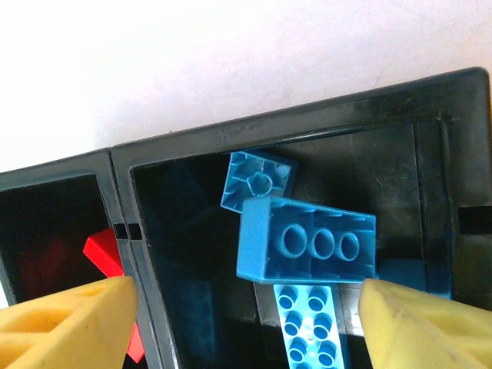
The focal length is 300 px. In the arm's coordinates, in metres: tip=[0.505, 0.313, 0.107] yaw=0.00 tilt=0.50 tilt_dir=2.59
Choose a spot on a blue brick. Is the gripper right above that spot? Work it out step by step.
Blue brick: pixel (307, 246)
Where the gripper would land: (284, 250)
Gap right in the picture ≈ 0.008 m
Gap up in the picture ≈ 0.000 m
Picture right, in the arm's axes = (cos(yaw), sin(yaw)) = (cos(0.00), sin(0.00)) = (1.000, 0.000)
Picture up, in the arm's axes = (-sin(yaw), cos(yaw)) = (0.000, 1.000)
Move = gap right · picture right + gap up · picture up = 0.008 · (1.000, 0.000) + 0.000 · (0.000, 1.000) = (0.008, 0.000) m
Goal = tip + move = (0.505, 0.313) + (0.008, 0.000) = (0.513, 0.313) m
Distance to move = √(0.008² + 0.000²) = 0.008 m
Lined up (within 0.02 m)? 0.008 < 0.02, so yes
